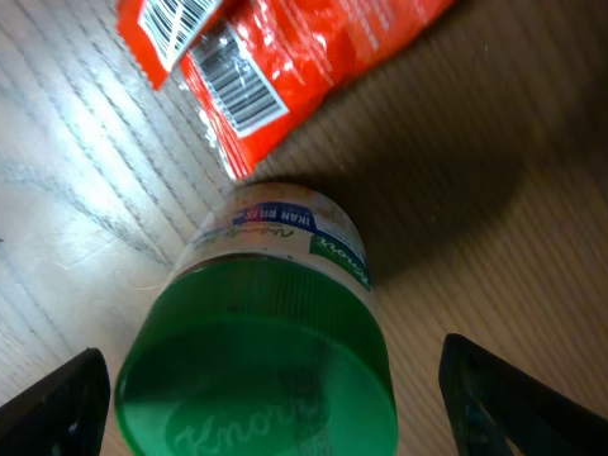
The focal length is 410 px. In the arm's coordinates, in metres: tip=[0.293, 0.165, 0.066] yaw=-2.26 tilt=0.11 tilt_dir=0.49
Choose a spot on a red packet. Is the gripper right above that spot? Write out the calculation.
Red packet: at (279, 51)
Going straight down, the gripper lands at: (262, 377)
Error right in the image ≈ -0.001 m
Error up in the image ≈ 0.070 m
Image right, in the arm's axes = (cos(yaw), sin(yaw)) = (cos(-2.26), sin(-2.26)) = (-0.636, -0.772)
Image up, in the arm's axes = (-sin(yaw), cos(yaw)) = (0.772, -0.636)
Move = error right × image right + error up × image up = -0.001 × (-0.636, -0.772) + 0.070 × (0.772, -0.636) = (0.055, -0.044) m
New position = tip + move = (0.293, 0.165) + (0.055, -0.044) = (0.348, 0.121) m
Length of the move = √(0.055² + (-0.044)²) = 0.070 m
Lined up (within 0.02 m)? 0.070 ≥ 0.02, so no
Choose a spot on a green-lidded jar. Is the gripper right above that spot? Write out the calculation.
Green-lidded jar: at (259, 317)
Going straight down, the gripper lands at: (262, 377)
Error right in the image ≈ -0.001 m
Error up in the image ≈ 0.019 m
Image right, in the arm's axes = (cos(yaw), sin(yaw)) = (cos(-2.26), sin(-2.26)) = (-0.636, -0.772)
Image up, in the arm's axes = (-sin(yaw), cos(yaw)) = (0.772, -0.636)
Move = error right × image right + error up × image up = -0.001 × (-0.636, -0.772) + 0.019 × (0.772, -0.636) = (0.015, -0.011) m
New position = tip + move = (0.293, 0.165) + (0.015, -0.011) = (0.308, 0.154) m
Length of the move = √(0.015² + (-0.011)²) = 0.019 m
Lined up (within 0.02 m)? 0.019 < 0.02, so yes
